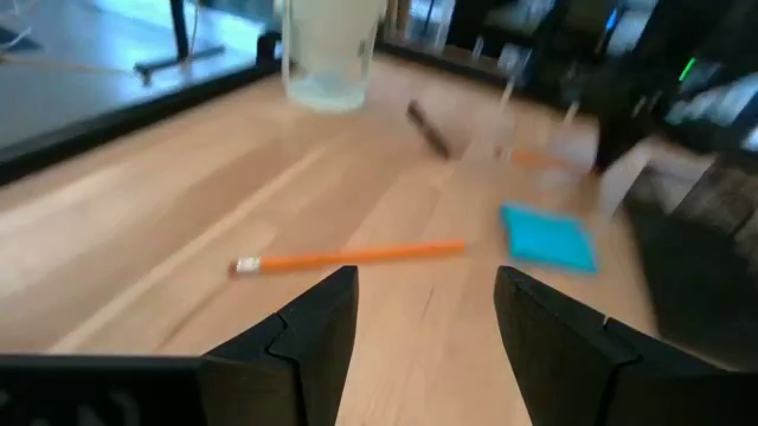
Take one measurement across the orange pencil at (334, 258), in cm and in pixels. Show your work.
Physical size: about 18.1 cm
Opposite edges: (230, 267), (464, 248)
Apparent size = sqrt((464 - 230)^2 + (267 - 248)^2) = 235 px
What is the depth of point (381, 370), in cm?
22.0
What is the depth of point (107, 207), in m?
0.282
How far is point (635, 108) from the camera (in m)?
0.378
